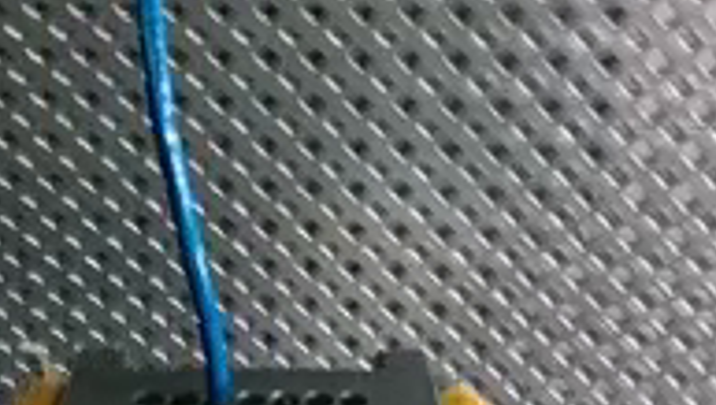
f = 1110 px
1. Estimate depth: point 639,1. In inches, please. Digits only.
17.5
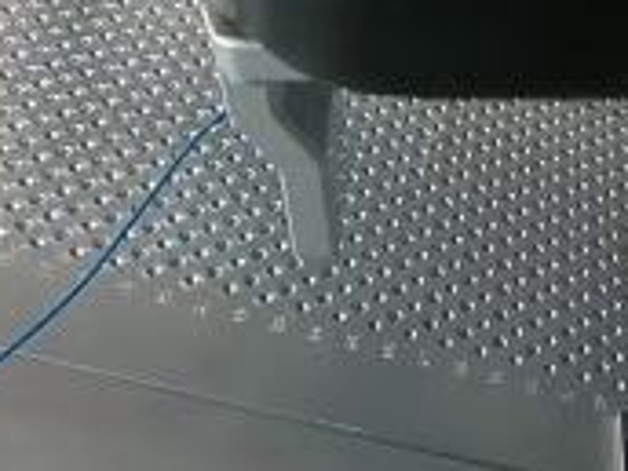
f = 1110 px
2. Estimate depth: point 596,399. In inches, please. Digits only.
22.9
